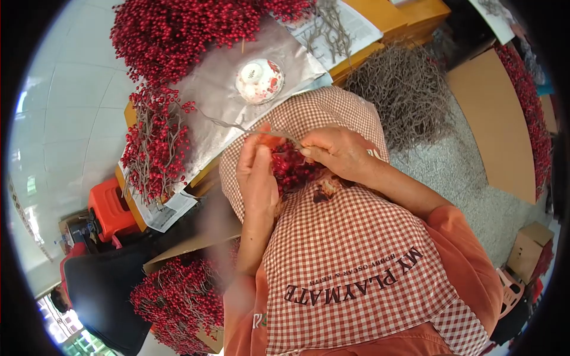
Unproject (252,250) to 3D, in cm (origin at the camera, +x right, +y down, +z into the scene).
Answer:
(-6.4, 13.1, 30.6)

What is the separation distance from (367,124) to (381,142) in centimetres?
7.8

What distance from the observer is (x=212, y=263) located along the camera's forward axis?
1.817 feet

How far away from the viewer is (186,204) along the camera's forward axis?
725 mm

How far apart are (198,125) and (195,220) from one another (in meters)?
0.900

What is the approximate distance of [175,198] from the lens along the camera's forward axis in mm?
690

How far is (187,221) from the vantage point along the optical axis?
1.153m

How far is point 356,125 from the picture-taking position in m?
0.501

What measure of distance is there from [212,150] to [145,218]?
0.731 metres

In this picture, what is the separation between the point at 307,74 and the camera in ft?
1.190

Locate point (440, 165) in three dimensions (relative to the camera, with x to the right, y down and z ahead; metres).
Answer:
(0.834, -0.071, 0.745)

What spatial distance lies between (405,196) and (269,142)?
0.792 feet

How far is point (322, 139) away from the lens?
24.7cm

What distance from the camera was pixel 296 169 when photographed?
1.298 ft

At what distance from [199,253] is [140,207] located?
16.70 inches

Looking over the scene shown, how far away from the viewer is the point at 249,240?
12.02 inches

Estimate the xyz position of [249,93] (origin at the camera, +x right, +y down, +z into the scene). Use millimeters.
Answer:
(-83, -183, 359)

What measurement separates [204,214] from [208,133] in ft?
2.732
